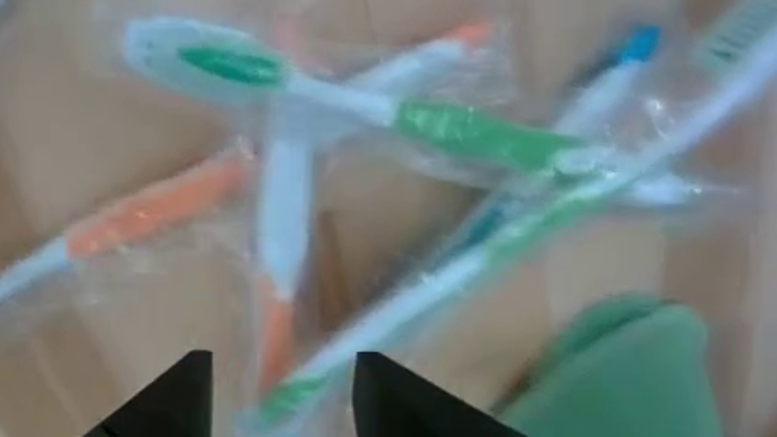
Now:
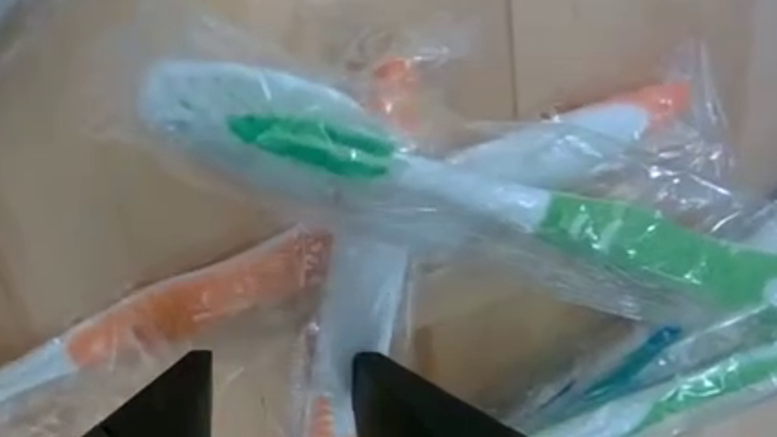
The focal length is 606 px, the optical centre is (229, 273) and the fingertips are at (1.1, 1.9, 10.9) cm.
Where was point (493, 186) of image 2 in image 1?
[359, 93]
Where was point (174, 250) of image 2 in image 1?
[142, 164]
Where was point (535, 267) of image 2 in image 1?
[397, 153]
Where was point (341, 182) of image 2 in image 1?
[256, 92]
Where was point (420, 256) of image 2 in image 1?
[318, 152]
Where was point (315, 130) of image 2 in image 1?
[234, 56]
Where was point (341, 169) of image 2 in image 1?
[254, 82]
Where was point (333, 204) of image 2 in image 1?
[253, 111]
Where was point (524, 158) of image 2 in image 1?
[380, 75]
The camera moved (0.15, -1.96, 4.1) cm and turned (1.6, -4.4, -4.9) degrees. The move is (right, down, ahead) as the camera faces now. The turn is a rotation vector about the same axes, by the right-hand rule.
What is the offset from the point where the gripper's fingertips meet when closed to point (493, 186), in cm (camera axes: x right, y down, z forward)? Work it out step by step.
In image 1: (359, 93)
Lens distortion: small
With the camera's turn undone = (359, 93) rotated by (-1.6, 4.4, 4.9) degrees = (422, 122)
Parallax in x = 422 - 493 = -71 px
Pixels from centre = 422 - 229 = 193 px
Depth = (focal length * move right - pixels from centre * move ahead) / parallax = (606 * 0.15 - 193 * 4.1) / (-71) = (90.9 - 791.3) / (-71) = -700.4 / (-71) = 9.9 cm
Right of the camera = (x - centre x) * depth / focal length = (493 - 229) * 9.9 / 606 = 4.3 cm
Down from the camera = (y - centre y) * depth / focal length = (186 - 273) * 9.9 / 606 = -1.4 cm
Offset = (right, down, depth) - fingertips = (4.3, -1.4, 9.9) - (1.1, 1.9, 10.9) = (3.2, -3.3, -1.0) cm
Is that point where the fingertips would close? no
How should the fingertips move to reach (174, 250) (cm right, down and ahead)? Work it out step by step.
In image 1: (142, 164)
Lens distortion: small
With the camera's turn undone = (142, 164) rotated by (-1.6, 4.4, 4.9) degrees = (198, 177)
Parallax in y = 177 - 250 = -73 px
Pixels from centre = 177 - 273 = -96 px
Depth = (focal length * move down - pixels from centre * move ahead) / parallax = (606 * (-1.96) - (-96) * 4.1) / (-73) = (-1187.76 - (-393.6)) / (-73) = -794.16 / (-73) = 10.9 cm
Right of the camera = (x - centre x) * depth / focal length = (174 - 229) * 10.9 / 606 = -1.0 cm
Down from the camera = (y - centre y) * depth / focal length = (250 - 273) * 10.9 / 606 = -0.4 cm
Offset = (right, down, depth) - fingertips = (-1.0, -0.4, 10.9) - (1.1, 1.9, 10.9) = (-2.1, -2.3, 0.0) cm
Is that point where the fingertips would close? no
